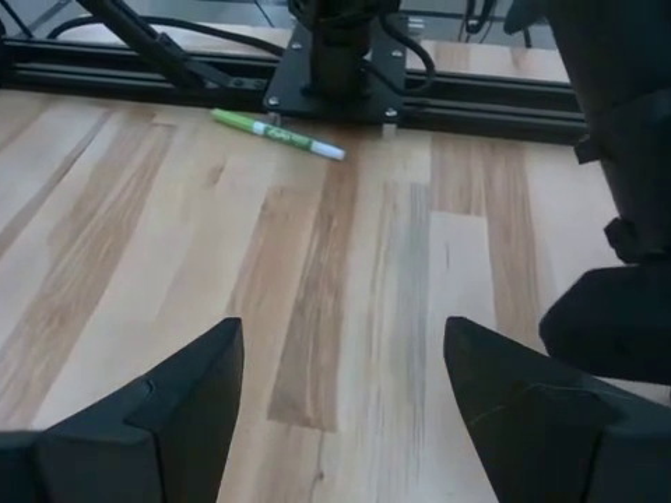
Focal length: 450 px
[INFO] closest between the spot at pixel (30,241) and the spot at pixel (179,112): The spot at pixel (30,241).
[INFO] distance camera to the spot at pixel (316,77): 0.408 m.
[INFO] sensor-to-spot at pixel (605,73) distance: 0.181 m.
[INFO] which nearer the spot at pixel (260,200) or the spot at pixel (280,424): The spot at pixel (280,424).
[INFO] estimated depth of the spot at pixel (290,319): 0.295 m.
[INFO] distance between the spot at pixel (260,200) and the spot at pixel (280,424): 0.179 m.
